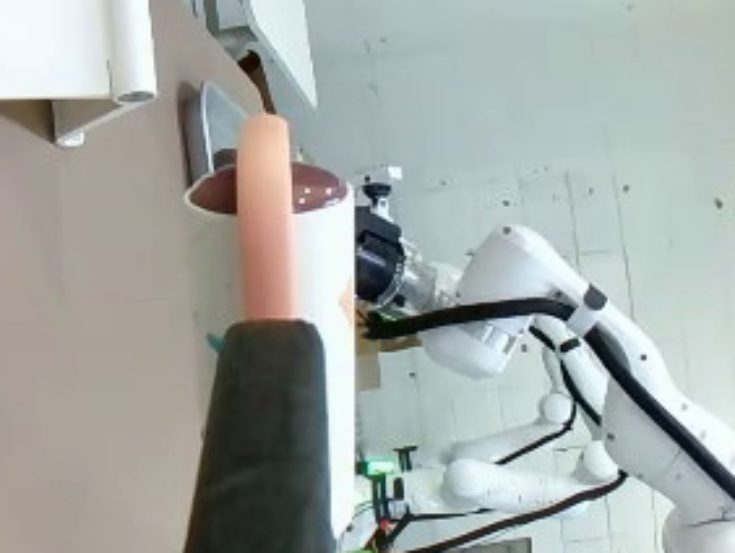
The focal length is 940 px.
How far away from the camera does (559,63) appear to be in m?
4.181

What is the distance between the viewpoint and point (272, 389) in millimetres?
136

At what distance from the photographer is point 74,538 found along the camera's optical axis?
1.782 feet

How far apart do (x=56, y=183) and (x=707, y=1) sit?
12.542 ft

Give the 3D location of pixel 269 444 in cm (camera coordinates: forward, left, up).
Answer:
(12.4, 1.3, -2.2)

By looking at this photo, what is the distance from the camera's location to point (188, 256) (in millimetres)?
841

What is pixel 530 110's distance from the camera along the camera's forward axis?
4.207 meters

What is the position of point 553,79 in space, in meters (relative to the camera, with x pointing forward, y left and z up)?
(4.186, -0.852, 0.901)

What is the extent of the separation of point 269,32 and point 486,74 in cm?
283.7

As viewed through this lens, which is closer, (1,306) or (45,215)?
(1,306)

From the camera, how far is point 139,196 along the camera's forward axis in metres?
0.762

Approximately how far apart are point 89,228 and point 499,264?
0.484 m

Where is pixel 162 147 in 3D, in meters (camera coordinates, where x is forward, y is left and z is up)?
(0.846, 0.186, 0.121)

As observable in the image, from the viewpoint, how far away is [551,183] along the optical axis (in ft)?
13.640

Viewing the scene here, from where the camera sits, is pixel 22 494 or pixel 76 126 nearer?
pixel 22 494

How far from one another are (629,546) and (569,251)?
1362 mm

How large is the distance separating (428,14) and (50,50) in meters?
3.815

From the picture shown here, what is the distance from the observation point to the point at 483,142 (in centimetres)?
425.3

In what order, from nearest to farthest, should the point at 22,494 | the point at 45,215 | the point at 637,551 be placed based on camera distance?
1. the point at 22,494
2. the point at 45,215
3. the point at 637,551

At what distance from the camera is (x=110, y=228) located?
68.9 cm

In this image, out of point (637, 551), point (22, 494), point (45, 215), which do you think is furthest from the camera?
point (637, 551)

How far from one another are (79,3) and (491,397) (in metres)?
3.455
